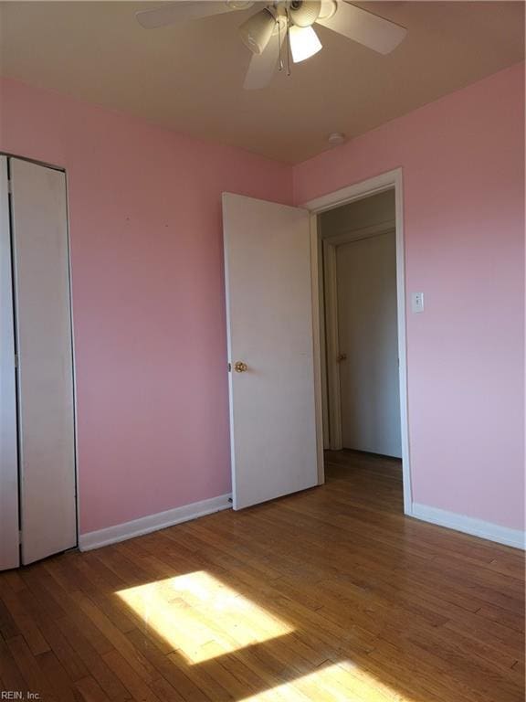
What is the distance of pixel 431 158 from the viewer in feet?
8.80

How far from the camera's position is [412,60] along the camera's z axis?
2.26 m

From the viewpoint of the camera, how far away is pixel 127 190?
2.70 metres

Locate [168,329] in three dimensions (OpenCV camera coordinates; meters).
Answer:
(-0.59, -0.13, 2.86)

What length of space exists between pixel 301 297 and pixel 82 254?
155 cm

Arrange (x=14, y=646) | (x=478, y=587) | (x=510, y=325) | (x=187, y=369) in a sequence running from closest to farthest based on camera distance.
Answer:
(x=14, y=646)
(x=478, y=587)
(x=510, y=325)
(x=187, y=369)

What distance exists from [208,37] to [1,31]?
88 centimetres

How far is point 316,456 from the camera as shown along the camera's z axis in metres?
3.47

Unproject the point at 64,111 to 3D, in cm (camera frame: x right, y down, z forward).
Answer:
(-108, -129, 247)

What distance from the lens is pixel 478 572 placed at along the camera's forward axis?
213 centimetres

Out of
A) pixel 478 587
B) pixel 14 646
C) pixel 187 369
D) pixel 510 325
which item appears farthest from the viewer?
pixel 187 369

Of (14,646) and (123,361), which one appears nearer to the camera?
(14,646)

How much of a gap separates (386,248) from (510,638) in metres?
3.26

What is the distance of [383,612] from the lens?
183 cm

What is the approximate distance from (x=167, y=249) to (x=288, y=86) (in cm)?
115

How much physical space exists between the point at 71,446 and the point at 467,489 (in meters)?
2.21

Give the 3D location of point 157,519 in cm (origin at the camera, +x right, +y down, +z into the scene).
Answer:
(-64, 103, 279)

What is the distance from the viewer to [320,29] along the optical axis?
2.01 metres

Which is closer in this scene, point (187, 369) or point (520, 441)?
point (520, 441)

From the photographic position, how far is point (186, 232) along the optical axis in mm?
2965

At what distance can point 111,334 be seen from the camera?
8.59ft

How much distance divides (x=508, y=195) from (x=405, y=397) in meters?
1.26
